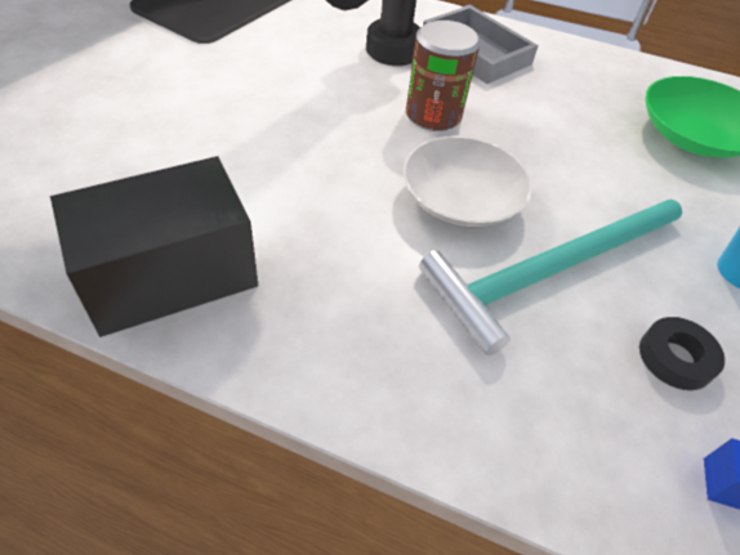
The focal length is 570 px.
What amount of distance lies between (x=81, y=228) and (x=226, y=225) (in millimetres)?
114

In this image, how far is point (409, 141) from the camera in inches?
27.63

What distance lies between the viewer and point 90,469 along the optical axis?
4.109 ft

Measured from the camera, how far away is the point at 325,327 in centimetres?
52.0

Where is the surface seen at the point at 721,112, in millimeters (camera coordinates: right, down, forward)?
(469, -220, 770)

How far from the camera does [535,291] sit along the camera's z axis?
567mm

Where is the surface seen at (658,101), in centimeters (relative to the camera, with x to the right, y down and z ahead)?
(38.4, -23.6, 76.7)

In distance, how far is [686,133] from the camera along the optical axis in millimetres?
750

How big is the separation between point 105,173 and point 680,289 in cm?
62.1

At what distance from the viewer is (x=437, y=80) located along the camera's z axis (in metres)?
0.659

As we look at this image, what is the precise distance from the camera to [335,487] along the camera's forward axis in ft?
4.179

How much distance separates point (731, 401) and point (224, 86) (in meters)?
0.665

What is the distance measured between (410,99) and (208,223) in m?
0.348

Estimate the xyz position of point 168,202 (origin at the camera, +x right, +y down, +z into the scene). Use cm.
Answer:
(-17.1, -6.3, 47.8)

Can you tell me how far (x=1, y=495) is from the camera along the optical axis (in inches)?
47.36

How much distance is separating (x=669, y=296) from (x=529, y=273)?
0.151 m

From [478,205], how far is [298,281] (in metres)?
0.223

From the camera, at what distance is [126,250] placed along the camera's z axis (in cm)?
44.2
